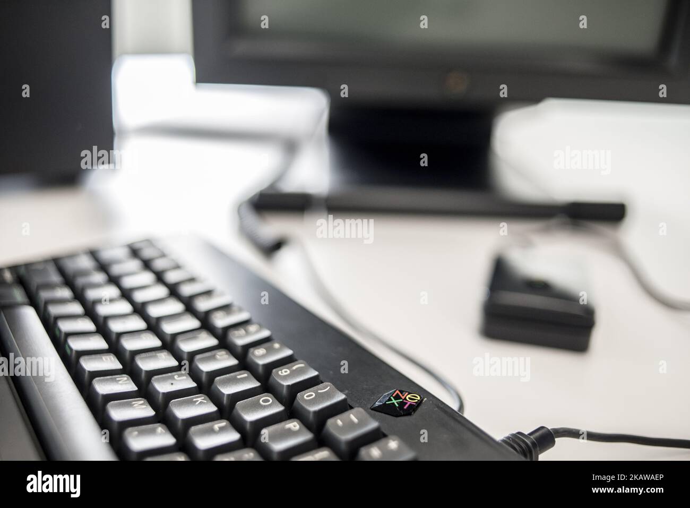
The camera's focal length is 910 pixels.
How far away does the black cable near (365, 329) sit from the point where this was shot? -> 0.394 m
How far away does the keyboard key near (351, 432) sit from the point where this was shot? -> 0.287 m
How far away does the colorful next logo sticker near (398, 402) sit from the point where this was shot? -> 0.307 m
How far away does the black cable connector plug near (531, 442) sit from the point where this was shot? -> 0.319 m
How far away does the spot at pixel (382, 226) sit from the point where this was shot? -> 0.494 m
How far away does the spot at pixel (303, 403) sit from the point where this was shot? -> 0.298 m
